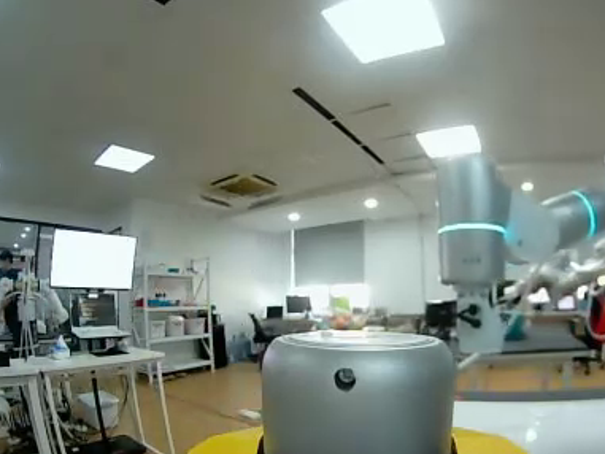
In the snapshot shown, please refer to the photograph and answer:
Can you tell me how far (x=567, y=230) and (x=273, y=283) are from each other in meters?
5.751

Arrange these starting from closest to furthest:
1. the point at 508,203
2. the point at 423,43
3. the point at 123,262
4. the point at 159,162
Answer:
the point at 508,203
the point at 423,43
the point at 123,262
the point at 159,162

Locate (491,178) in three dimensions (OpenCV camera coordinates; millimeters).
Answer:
(259, -78, 417)

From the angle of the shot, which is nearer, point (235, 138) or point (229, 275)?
point (235, 138)

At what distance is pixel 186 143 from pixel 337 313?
90.76 inches

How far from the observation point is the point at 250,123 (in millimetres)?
3026

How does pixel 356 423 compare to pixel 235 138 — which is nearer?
pixel 356 423

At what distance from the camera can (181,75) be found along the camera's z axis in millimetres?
2272

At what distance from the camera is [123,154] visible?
3.288 m

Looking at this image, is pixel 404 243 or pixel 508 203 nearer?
pixel 508 203

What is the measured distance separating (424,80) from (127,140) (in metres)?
2.822

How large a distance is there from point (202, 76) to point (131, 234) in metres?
3.009

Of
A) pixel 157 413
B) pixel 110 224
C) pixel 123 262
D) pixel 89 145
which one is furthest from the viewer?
pixel 110 224

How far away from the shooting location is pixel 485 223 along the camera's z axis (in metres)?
0.403

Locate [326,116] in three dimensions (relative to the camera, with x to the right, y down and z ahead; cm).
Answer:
(18.3, -100.4, 293.6)

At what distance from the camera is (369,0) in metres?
1.530

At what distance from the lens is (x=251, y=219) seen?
5649mm

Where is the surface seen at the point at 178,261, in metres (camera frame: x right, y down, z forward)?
(-1.917, 0.457, 4.927)

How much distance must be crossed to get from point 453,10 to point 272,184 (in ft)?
10.884

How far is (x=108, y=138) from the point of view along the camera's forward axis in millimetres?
2977

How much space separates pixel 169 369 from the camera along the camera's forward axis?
13.284 feet

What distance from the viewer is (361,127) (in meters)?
3.109

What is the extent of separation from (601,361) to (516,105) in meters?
3.542
